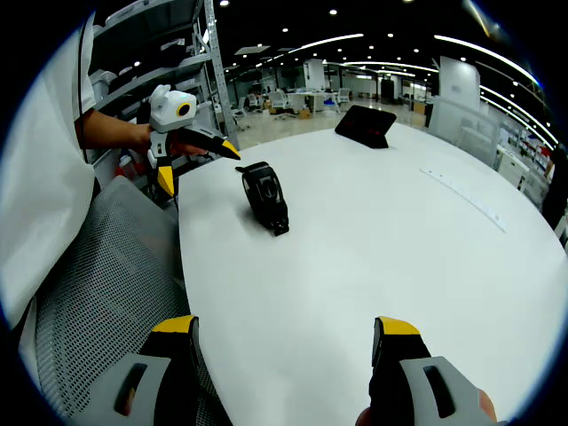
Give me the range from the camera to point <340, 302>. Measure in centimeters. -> About 18.7 centimeters.
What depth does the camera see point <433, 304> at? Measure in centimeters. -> About 15.8 centimeters.
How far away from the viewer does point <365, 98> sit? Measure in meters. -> About 4.494 meters.
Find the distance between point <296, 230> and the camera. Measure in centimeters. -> About 27.5 centimeters.
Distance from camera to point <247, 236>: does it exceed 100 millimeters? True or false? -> True.
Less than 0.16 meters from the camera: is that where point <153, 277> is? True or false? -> False.
